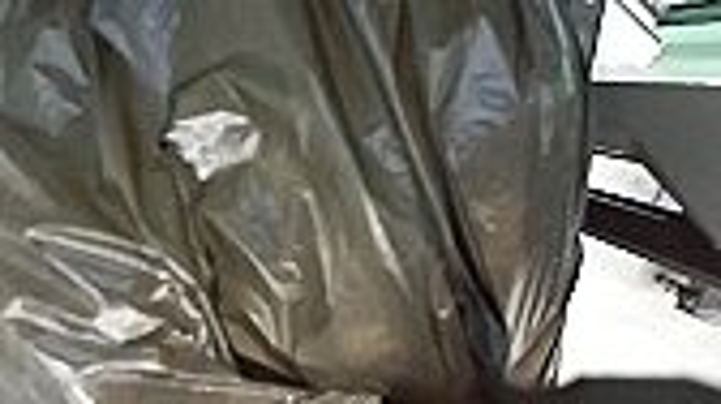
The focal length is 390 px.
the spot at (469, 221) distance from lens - 5.3 inches
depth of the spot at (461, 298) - 5.4 inches
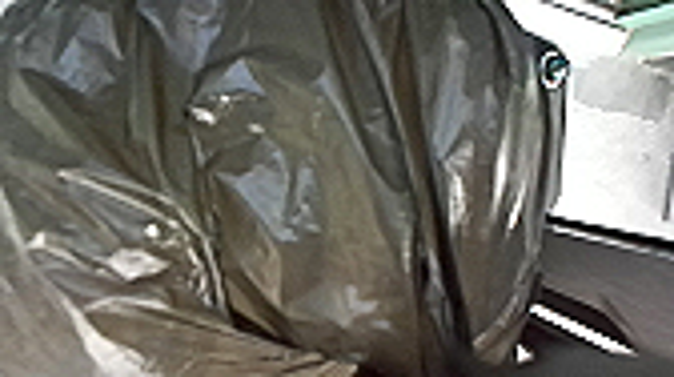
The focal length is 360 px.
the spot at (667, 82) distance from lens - 43.1 inches
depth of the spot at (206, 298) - 5.8 inches
